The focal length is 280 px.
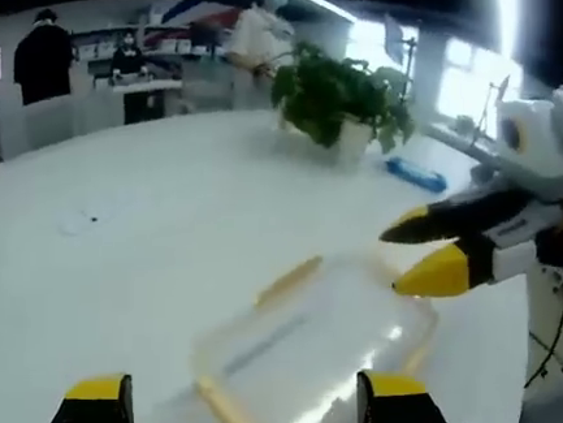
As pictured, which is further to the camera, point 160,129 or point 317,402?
point 160,129

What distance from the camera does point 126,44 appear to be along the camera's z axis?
10.801ft

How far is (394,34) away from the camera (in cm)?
167.7

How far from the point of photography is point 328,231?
15.90 inches

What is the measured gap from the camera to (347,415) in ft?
0.562

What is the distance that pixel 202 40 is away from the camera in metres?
3.932

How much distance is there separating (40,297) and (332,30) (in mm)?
5845

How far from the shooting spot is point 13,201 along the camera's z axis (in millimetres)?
363

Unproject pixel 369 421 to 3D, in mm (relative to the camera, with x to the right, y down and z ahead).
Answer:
(31, 65, 67)

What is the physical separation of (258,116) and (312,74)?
59.4 cm

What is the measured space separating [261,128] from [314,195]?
511 millimetres

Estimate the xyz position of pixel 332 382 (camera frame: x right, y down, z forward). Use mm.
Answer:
(47, 140, 198)

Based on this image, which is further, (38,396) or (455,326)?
(455,326)

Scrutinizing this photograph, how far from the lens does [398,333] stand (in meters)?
0.251

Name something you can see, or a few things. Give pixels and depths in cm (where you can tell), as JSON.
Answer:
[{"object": "white table", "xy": [81, 259], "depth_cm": 27.0}, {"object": "potted plant", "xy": [342, 96], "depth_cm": 56.2}, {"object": "clear plastic food container", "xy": [314, 358]}]

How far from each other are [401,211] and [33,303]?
1.973 feet

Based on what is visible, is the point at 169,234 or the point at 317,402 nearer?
the point at 317,402

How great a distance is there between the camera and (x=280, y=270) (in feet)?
1.030
